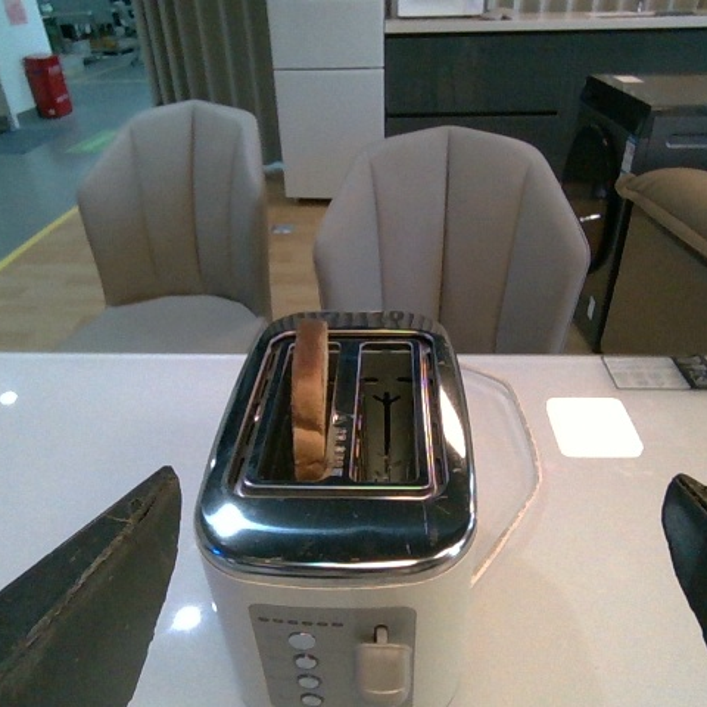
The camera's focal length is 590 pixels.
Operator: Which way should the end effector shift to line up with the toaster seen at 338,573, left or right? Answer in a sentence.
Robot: For alignment with the toaster seen at 338,573, the direction of travel is left.
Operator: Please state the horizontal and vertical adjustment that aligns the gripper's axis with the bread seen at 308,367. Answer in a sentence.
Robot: The alignment correction needed for the bread seen at 308,367 in gripper coordinates is 46 millimetres left and 105 millimetres down.
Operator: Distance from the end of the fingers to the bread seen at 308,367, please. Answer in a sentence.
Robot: The straight-line distance between the gripper tips and the bread seen at 308,367 is 246 millimetres.
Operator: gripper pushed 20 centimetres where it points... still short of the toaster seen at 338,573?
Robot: No.
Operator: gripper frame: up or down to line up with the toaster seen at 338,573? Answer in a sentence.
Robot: For pointing at the toaster seen at 338,573, the required vertical shift in gripper coordinates is down.
